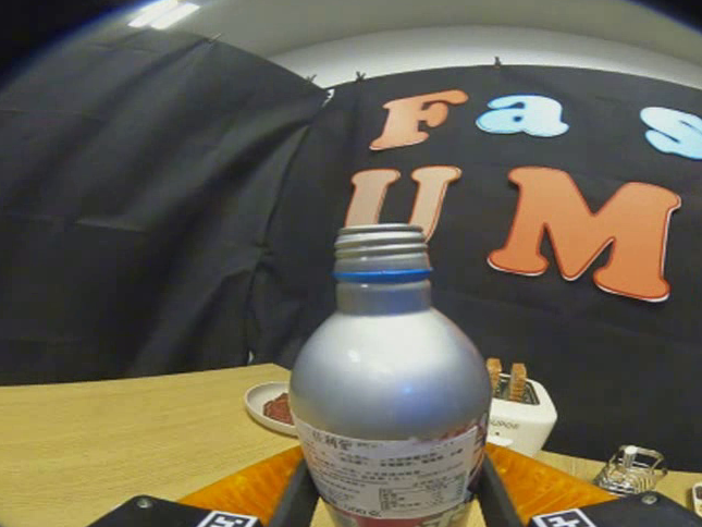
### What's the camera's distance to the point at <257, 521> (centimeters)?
roughly 6.8 centimeters

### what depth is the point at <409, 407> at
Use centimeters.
roughly 8.4 centimeters

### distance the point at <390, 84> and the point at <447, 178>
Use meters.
roughly 0.451 meters

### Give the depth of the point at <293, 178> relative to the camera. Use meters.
roughly 0.997 meters

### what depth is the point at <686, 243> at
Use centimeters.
roughly 46.6 centimeters

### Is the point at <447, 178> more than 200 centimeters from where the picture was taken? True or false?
false

